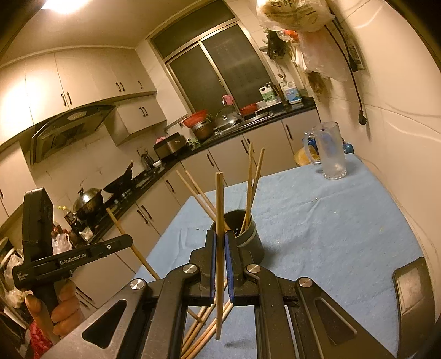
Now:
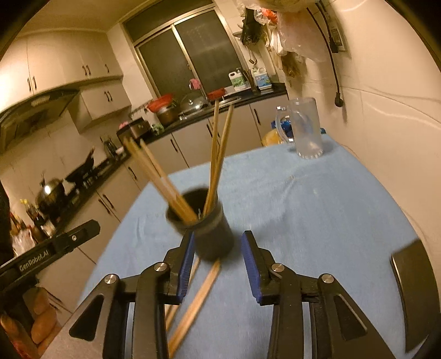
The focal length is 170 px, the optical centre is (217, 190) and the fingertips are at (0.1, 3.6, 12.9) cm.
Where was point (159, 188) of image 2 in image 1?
[201, 205]
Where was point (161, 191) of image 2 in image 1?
[204, 208]
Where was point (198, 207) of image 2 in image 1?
[236, 227]
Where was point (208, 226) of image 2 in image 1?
[243, 241]
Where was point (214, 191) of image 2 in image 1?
[250, 211]
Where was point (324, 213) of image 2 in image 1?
[341, 231]
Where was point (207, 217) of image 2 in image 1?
[242, 234]
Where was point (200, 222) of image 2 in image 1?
[237, 238]
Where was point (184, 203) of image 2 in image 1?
[224, 221]
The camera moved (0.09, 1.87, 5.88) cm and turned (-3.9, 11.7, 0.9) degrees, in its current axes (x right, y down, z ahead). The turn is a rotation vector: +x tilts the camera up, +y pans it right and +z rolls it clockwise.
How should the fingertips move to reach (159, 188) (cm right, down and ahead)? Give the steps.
Match in image 1: (201, 205)
Lens distortion: too large to triangulate
Depth ≈ 24.6 cm
Right of the camera ≈ -8.7 cm
Down from the camera ≈ -0.4 cm
Offset = (right, down, depth) - fingertips = (-8.7, -0.4, 24.6) - (0.1, 3.6, 12.9) = (-8.8, -4.0, 11.7) cm
If I closed now, would that point be between the fingertips? no
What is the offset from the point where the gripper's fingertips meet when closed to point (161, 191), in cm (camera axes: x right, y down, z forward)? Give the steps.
Match in image 1: (204, 208)
Lens distortion: too large to triangulate
Depth ≈ 24.8 cm
Right of the camera ≈ -8.5 cm
Down from the camera ≈ 0.1 cm
Offset = (right, down, depth) - fingertips = (-8.5, 0.1, 24.8) - (0.1, 3.6, 12.9) = (-8.6, -3.5, 11.9) cm
If I closed now, would that point be between the fingertips? no
